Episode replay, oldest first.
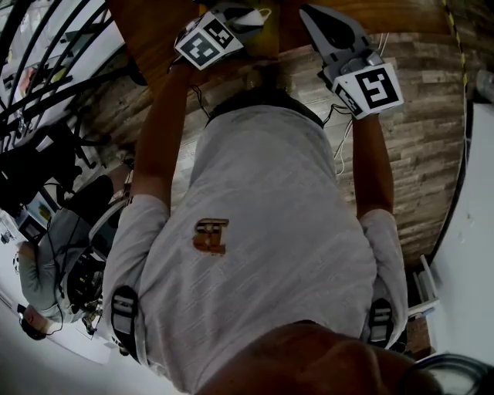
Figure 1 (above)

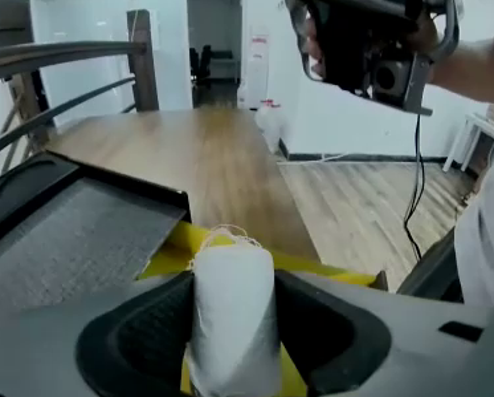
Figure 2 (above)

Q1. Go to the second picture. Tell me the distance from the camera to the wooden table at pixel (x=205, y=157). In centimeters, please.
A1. 37.5 cm.

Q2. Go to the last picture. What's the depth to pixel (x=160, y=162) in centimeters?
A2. 35.7 cm.

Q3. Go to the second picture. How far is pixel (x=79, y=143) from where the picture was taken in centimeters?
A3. 42.3 cm.

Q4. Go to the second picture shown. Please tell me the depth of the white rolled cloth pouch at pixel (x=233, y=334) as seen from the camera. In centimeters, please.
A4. 7.7 cm.

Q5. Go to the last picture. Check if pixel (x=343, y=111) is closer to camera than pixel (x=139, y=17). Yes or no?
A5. No.

